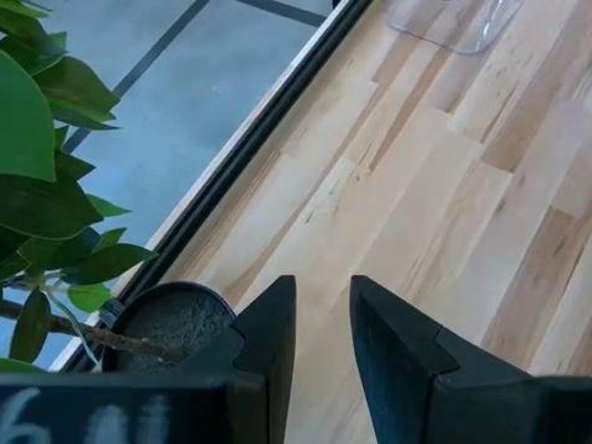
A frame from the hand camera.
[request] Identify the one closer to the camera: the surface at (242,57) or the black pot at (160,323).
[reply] black pot at (160,323)
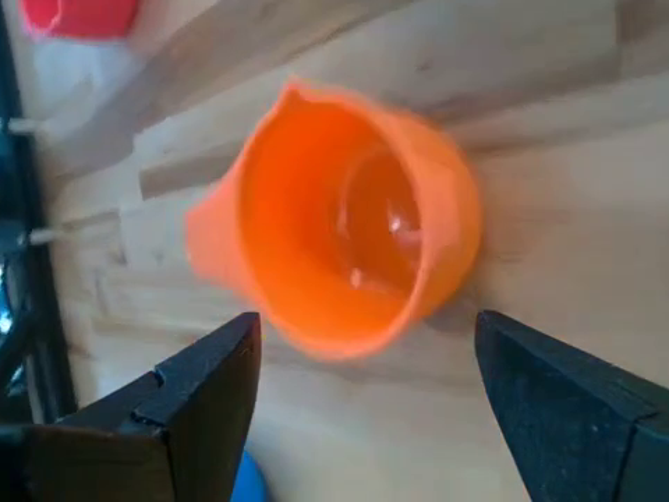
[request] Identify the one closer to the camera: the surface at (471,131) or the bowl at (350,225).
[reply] surface at (471,131)
